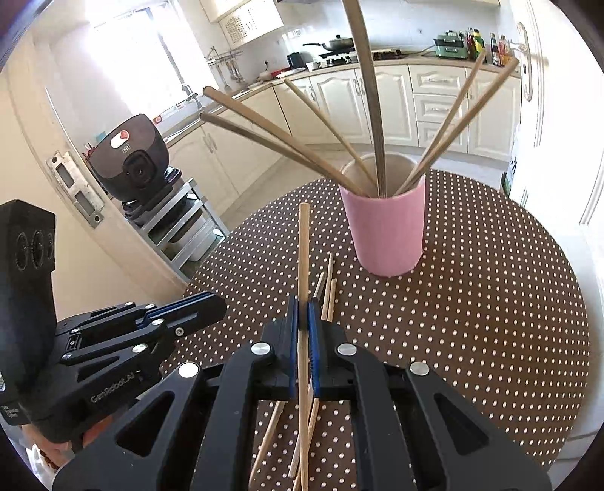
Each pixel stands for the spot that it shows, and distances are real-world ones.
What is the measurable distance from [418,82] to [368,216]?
5.205ft

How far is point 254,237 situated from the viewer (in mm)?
357

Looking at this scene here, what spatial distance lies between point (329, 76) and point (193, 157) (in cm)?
117.4

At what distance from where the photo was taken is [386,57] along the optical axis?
1181mm

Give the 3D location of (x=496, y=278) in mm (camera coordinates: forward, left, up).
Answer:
(186, -213, -34)

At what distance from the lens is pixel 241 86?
2013mm

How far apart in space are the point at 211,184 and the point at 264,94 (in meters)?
0.94

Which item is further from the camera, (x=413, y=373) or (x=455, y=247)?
(x=455, y=247)

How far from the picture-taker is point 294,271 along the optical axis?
28.7 centimetres

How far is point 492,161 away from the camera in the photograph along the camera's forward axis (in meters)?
1.21

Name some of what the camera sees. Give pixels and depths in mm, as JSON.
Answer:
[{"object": "table", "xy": [491, 302], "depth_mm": 173}, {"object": "pink cup", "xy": [387, 230], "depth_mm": 193}, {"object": "black appliance", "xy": [130, 158], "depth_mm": 573}]

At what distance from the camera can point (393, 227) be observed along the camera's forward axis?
188 mm

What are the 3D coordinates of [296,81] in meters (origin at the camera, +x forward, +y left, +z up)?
(1.590, 0.036, 1.377)

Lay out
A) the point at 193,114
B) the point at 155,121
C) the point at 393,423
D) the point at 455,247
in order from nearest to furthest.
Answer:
the point at 393,423, the point at 455,247, the point at 155,121, the point at 193,114

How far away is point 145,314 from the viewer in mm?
111

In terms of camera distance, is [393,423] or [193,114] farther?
[193,114]

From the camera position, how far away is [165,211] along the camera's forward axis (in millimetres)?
736

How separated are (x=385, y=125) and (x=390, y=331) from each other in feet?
5.80
